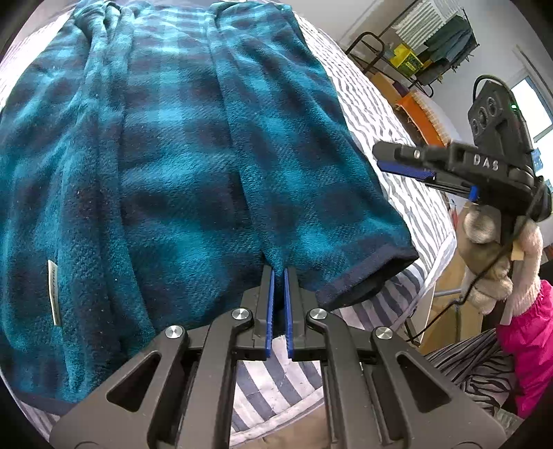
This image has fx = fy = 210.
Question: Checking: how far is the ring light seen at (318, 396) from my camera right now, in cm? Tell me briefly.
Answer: This photo doesn't show any ring light.

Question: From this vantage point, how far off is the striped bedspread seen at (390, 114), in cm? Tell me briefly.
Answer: Close to 35.0cm.

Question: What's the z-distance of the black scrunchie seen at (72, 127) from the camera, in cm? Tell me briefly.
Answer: I can't spot any black scrunchie.

